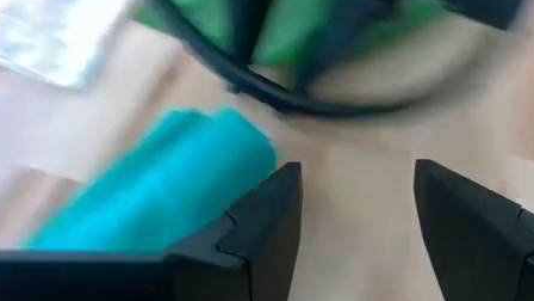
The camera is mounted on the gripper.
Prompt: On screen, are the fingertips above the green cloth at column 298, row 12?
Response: No.

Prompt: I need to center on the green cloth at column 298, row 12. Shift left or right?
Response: It's left for the green cloth at column 298, row 12.

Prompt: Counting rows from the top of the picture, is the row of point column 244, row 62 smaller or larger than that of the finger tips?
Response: The row number is smaller for point column 244, row 62.

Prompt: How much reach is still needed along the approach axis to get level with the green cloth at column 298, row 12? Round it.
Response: Something like 5 in.

